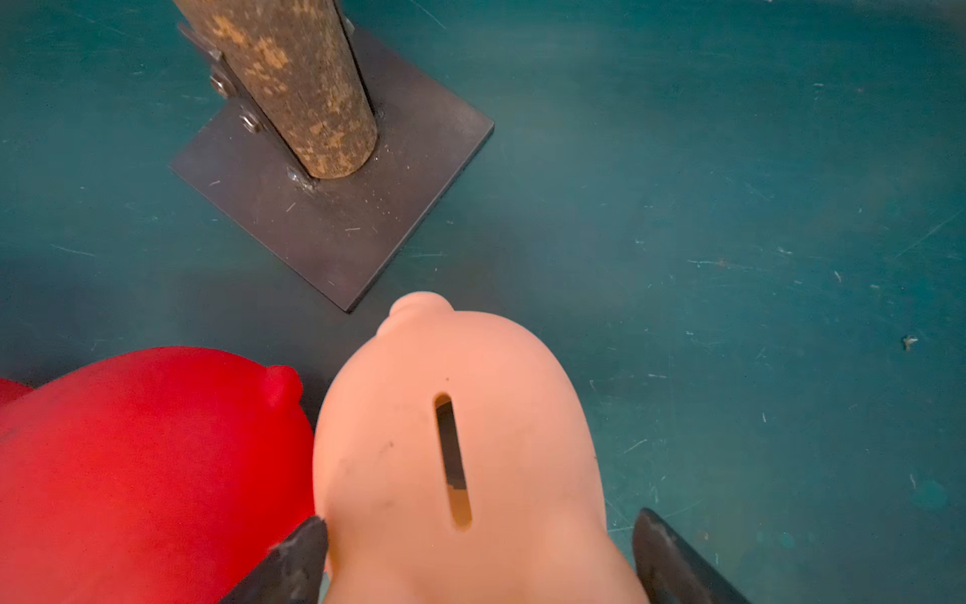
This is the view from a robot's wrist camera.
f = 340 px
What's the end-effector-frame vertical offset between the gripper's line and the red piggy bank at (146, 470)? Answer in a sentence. From the hand camera's perspective, the red piggy bank at (146, 470) is offset from the gripper centerline by 3 millimetres up.
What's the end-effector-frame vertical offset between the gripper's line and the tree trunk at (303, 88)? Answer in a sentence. From the hand camera's perspective, the tree trunk at (303, 88) is offset from the gripper centerline by 102 millimetres up.
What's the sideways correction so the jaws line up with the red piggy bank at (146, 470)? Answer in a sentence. The side-to-side move that centers the gripper on the red piggy bank at (146, 470) is 99 millimetres left.
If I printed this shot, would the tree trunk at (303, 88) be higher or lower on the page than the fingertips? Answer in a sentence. The tree trunk at (303, 88) is higher in the shot.
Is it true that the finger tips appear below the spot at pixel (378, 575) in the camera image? No.
